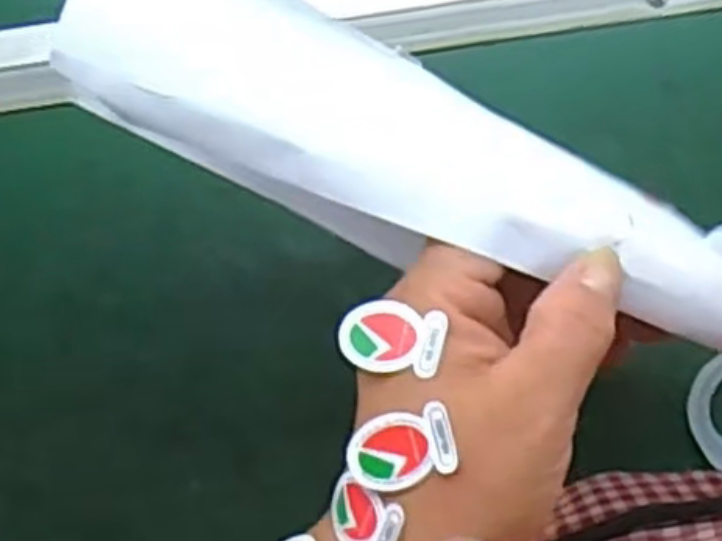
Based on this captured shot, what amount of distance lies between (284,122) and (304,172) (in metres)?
0.02

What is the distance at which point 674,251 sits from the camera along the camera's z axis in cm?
29.8

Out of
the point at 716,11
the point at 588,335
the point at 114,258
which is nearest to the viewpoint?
the point at 588,335

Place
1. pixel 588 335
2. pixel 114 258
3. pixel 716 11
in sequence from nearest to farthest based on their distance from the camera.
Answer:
pixel 588 335
pixel 716 11
pixel 114 258

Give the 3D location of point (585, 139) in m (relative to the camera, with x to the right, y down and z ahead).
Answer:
(0.107, -0.062, 0.475)

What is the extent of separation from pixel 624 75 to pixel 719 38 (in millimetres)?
49

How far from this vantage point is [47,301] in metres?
0.52

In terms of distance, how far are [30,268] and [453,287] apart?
0.31 meters

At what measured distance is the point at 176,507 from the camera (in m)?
0.52

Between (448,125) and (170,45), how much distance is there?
82mm

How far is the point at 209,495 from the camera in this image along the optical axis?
0.52 metres

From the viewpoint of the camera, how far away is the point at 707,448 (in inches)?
18.43

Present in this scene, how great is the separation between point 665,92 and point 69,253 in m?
0.30

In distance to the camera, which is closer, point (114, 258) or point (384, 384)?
point (384, 384)

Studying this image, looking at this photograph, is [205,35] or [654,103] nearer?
[205,35]

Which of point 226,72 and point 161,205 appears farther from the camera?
point 161,205

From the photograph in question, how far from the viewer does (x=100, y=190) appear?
0.52m

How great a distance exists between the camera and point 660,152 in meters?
0.48

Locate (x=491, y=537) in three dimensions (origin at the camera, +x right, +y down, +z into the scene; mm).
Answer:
(35, 70, 268)

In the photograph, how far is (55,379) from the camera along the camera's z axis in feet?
1.70

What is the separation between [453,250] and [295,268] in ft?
0.81

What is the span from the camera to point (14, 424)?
0.52 m

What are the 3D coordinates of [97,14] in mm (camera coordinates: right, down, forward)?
(-71, -69, 280)
